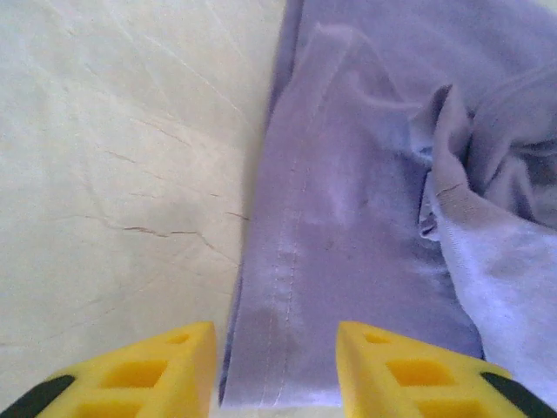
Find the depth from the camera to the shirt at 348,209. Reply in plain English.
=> Its depth is about 15.3 centimeters.
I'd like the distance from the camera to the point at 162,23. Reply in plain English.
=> Its depth is about 14.2 centimeters.
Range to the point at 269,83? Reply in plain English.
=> 15.5 centimeters or so.
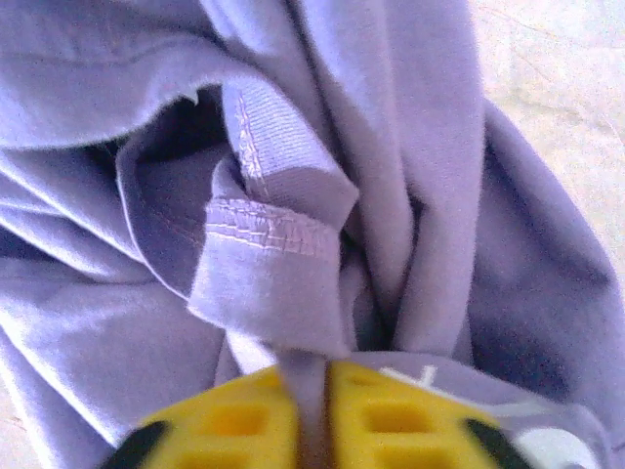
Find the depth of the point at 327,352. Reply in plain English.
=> Its depth is about 7.4 centimeters.
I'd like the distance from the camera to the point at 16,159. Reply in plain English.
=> Its depth is about 10.2 centimeters.
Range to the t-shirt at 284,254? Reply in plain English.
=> 7.2 centimeters or so.
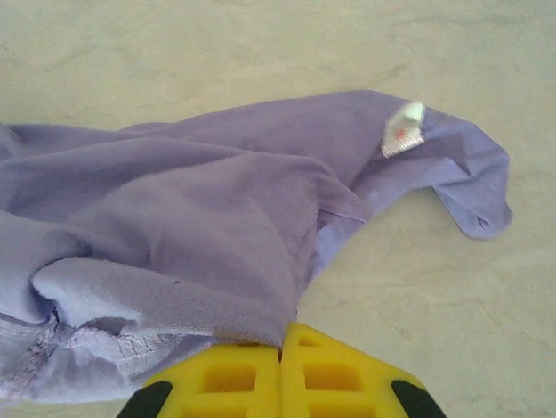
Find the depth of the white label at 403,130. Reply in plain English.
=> Its depth is about 25.7 centimeters.
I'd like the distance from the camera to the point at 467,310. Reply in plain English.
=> Its depth is about 26.1 centimeters.
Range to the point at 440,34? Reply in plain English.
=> 33.6 centimeters or so.
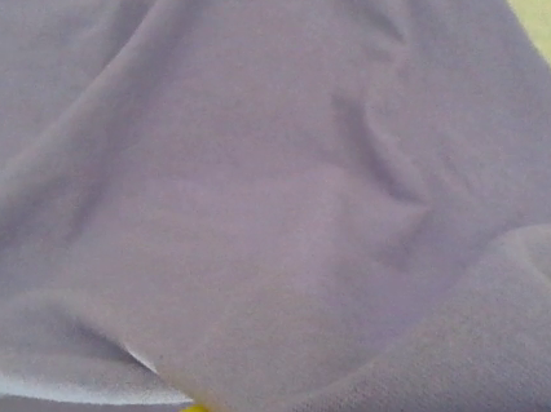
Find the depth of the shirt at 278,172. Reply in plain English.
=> Its depth is about 25.2 centimeters.
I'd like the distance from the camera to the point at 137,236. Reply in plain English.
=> Its depth is about 23.6 centimeters.
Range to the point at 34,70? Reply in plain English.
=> 25.5 centimeters or so.
